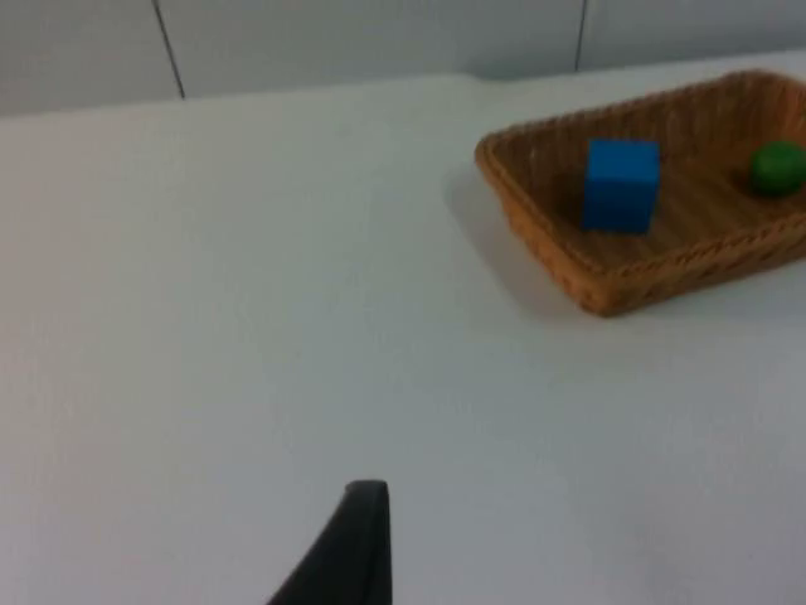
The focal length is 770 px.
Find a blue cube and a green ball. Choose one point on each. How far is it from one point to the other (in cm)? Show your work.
Blue cube: pixel (622, 177), depth ≈ 55.5 cm
Green ball: pixel (778, 163), depth ≈ 58.9 cm
Offset across the image ≈ 12.7 cm
Depth offset = 58.9 - 55.5 = 3.4 cm
Distance = sqrt(offset across the image^2 + depth offset^2) = sqrt(12.7^2 + 3.4^2) = 13.1 cm
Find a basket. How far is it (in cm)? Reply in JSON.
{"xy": [527, 154], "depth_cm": 61.5}
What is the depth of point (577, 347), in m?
0.529
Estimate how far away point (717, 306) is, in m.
0.552
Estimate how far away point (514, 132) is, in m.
0.607
